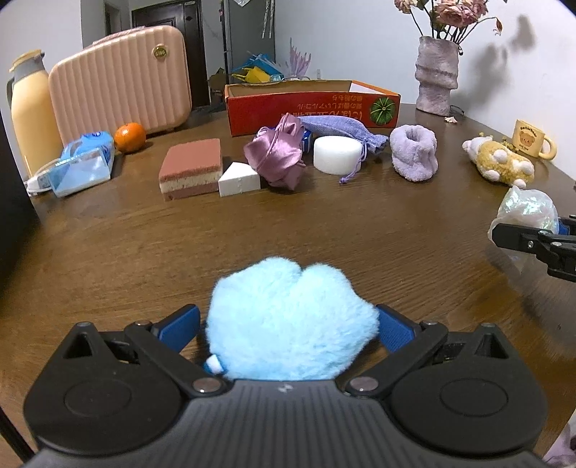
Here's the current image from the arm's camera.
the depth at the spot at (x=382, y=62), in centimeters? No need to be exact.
108
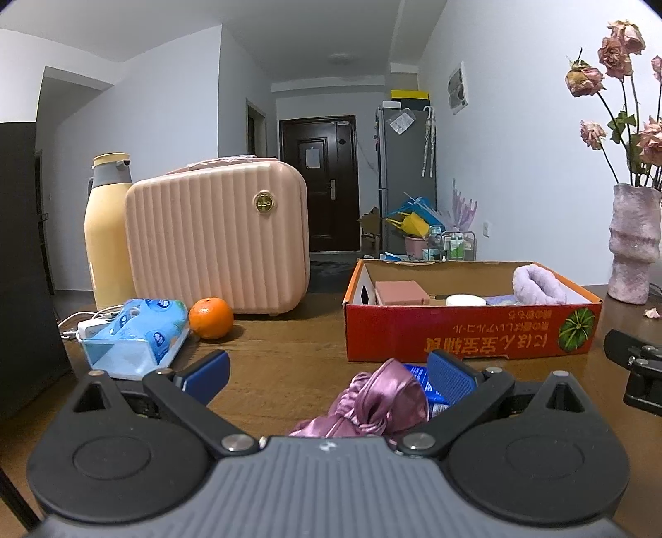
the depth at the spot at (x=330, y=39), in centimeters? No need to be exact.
268
